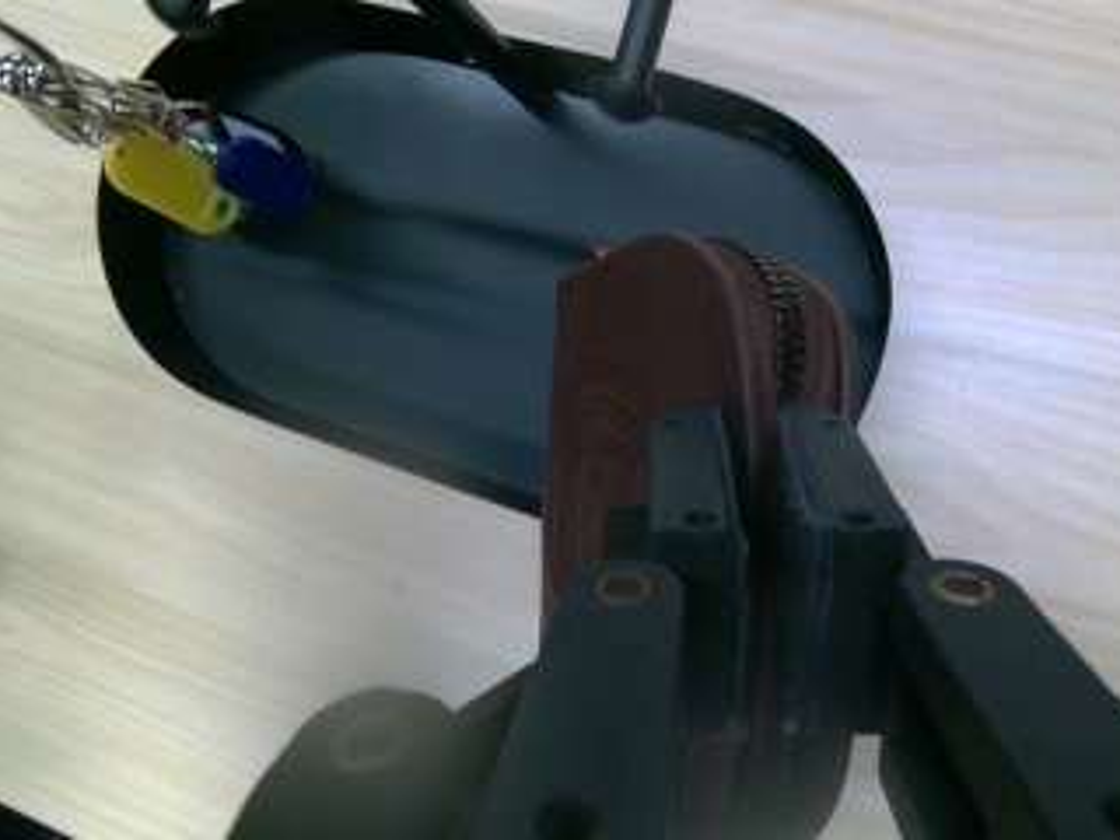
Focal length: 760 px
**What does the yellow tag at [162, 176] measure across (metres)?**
About 0.021 metres.

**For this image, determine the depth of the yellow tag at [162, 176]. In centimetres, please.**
About 23.5 centimetres.

